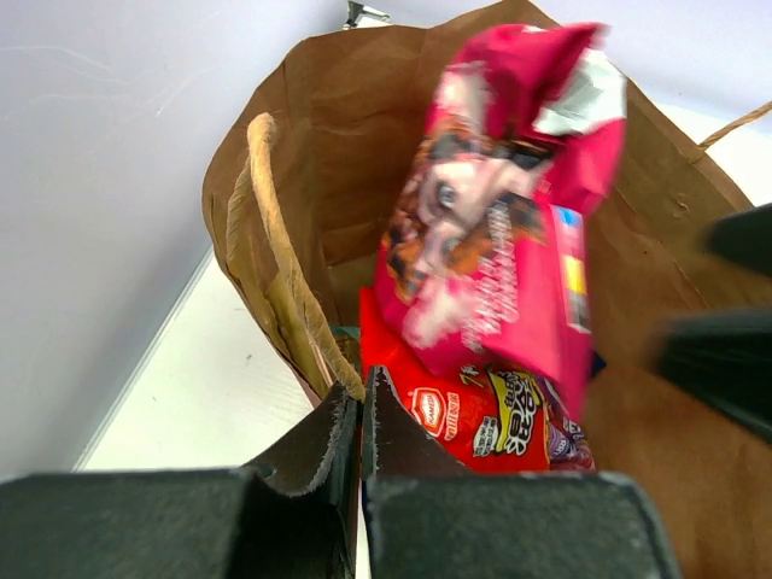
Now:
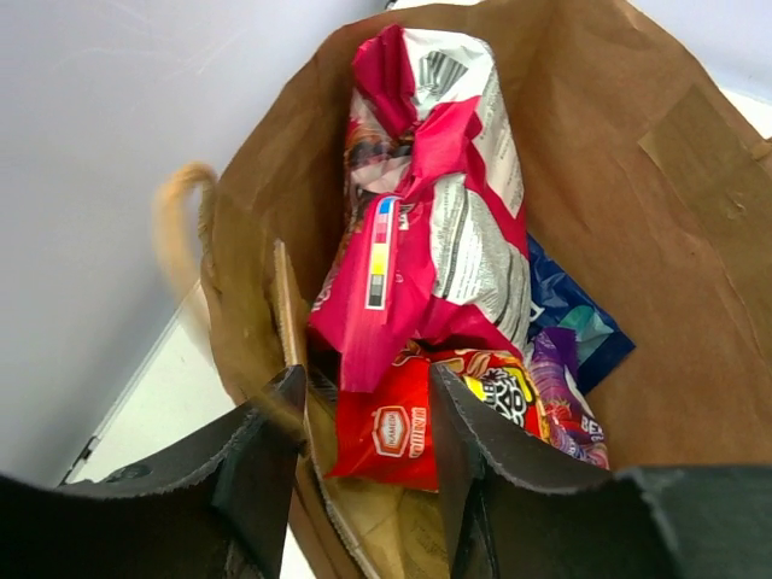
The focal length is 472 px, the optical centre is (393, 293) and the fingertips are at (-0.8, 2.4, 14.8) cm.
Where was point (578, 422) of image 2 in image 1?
[560, 423]
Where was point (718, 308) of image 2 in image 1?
[675, 299]
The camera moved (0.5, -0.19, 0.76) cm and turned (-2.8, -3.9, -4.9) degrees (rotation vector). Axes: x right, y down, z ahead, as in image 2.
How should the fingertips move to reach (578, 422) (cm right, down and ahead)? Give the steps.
In image 1: (560, 423)
Lens distortion: small
Without the rotation = (560, 423) rotated by (2.8, 3.9, 4.9) degrees = (584, 417)
Disparity in x = 584 - 578 = 6 px, too small to triangulate
Depth ≈ 29.5 cm
Right of the camera = (x - centre x) · depth / focal length = (578 - 393) · 29.5 / 472 = 11.6 cm
Down from the camera = (y - centre y) · depth / focal length = (422 - 293) · 29.5 / 472 = 8.1 cm
From the fingertips = (right, down, depth) - fingertips = (11.6, 8.1, 29.5) - (-0.8, 2.4, 14.8) = (12.4, 5.7, 14.7) cm
Between the fingers? no
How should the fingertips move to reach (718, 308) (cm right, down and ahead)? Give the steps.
In image 1: (675, 299)
Lens distortion: small
Without the rotation = (675, 299) rotated by (2.8, 3.9, 4.9) degrees = (720, 302)
Disparity in y = 302 - 308 = -6 px, too small to triangulate
Depth ≈ 23.8 cm
Right of the camera ≈ 16.6 cm
Down from the camera ≈ 0.8 cm
From the fingertips = (right, down, depth) - fingertips = (16.6, 0.8, 23.8) - (-0.8, 2.4, 14.8) = (17.4, -1.6, 9.0) cm
Between the fingers? no
